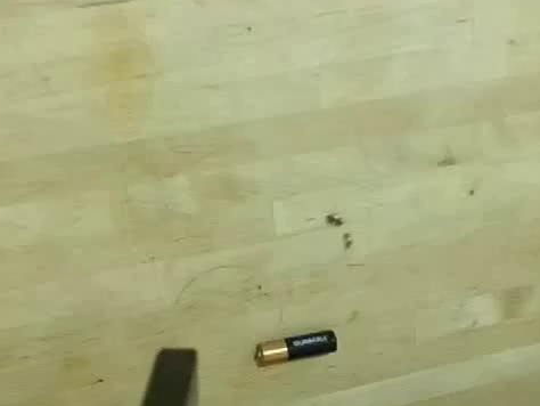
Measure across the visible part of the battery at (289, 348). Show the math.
True size: about 5.3 cm
Edges: (255, 355), (336, 340)
Size in the image = sqrt((336 - 255)^2 + (355 - 340)^2) = 82 px
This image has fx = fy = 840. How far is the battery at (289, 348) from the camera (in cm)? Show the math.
Distance = focal length * true size / size in the image = 840 * 5.3 / 82 = 54.3 cm
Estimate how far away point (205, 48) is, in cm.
44.2
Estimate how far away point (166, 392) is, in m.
0.14
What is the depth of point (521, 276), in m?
0.56
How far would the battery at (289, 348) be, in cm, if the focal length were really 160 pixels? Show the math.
Distance = focal length * true size / size in the image = 160 * 5.3 / 82 = 10.3 cm
